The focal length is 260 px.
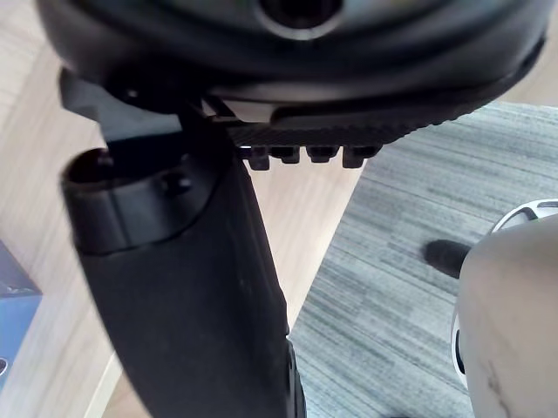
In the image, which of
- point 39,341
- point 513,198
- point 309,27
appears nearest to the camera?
point 309,27

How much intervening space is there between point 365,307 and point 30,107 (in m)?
0.667

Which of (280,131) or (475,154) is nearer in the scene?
(280,131)

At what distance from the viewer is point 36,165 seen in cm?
30.3

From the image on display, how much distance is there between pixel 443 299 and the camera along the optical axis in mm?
530

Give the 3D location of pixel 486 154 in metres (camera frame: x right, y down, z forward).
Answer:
(0.427, -0.128, 0.549)

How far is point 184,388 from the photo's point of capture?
5.4 cm

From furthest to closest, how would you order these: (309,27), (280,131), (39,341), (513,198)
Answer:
(513,198)
(39,341)
(280,131)
(309,27)

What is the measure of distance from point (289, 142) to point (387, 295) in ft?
1.898

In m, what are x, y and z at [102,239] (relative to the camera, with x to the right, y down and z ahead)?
(-0.029, 0.004, 0.042)

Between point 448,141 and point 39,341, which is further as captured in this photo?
point 448,141

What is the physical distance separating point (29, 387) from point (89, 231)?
0.357m

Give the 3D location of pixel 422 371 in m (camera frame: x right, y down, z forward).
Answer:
(0.278, 0.313, 0.523)

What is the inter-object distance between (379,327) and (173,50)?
635mm

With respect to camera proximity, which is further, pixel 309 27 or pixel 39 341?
pixel 39 341

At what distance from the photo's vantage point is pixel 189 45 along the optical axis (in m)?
0.039

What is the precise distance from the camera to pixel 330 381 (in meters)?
0.589

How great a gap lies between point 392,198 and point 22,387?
664 mm

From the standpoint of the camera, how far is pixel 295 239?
615 millimetres

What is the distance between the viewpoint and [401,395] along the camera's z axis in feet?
1.739

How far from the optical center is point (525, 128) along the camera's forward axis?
20.90 inches

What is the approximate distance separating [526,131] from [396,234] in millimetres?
335

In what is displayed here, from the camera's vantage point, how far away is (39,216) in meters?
0.286
